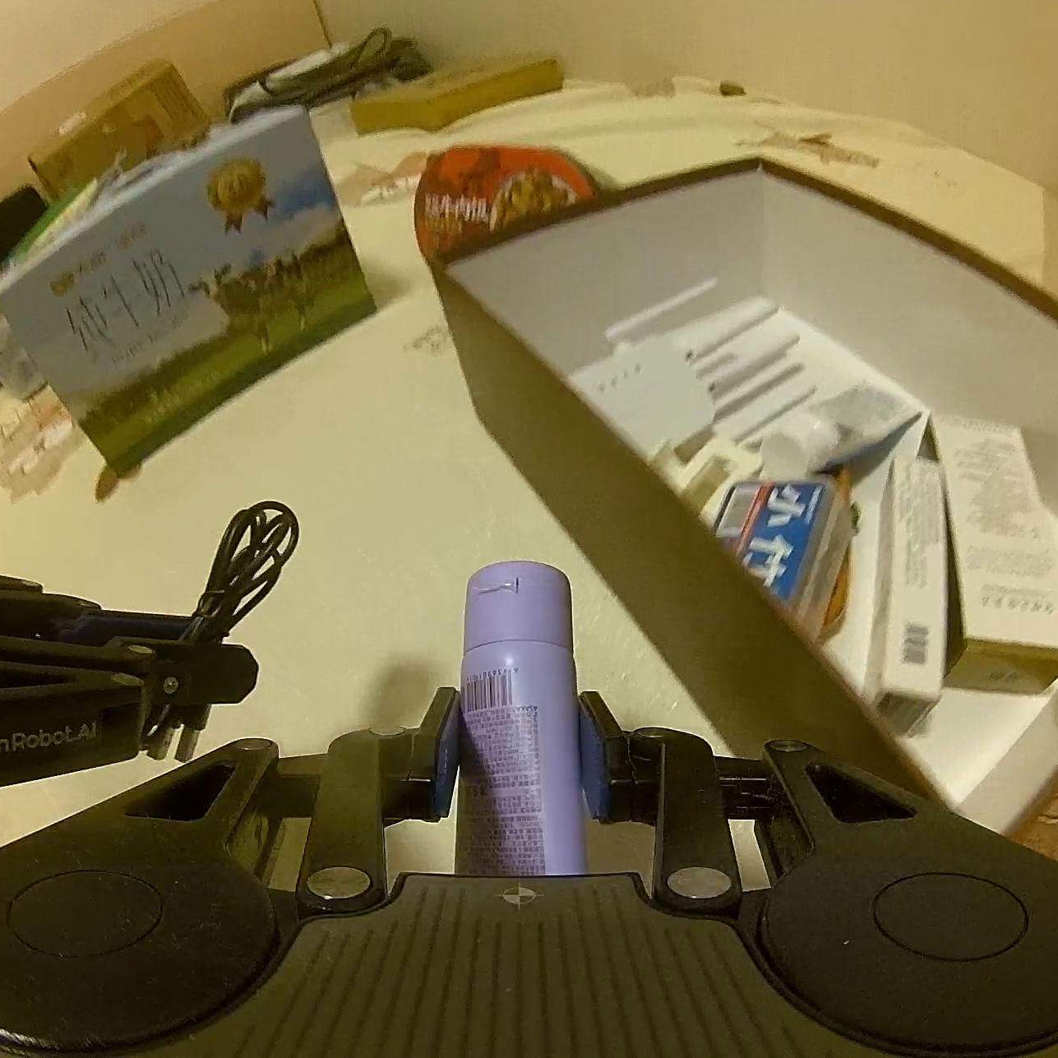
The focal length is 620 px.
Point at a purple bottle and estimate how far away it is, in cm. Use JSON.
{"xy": [521, 796], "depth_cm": 11.6}
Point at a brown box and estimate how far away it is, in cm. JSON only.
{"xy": [147, 117], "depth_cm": 99.1}
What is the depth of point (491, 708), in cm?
12.6
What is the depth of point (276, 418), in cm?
44.1
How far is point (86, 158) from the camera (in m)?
0.916
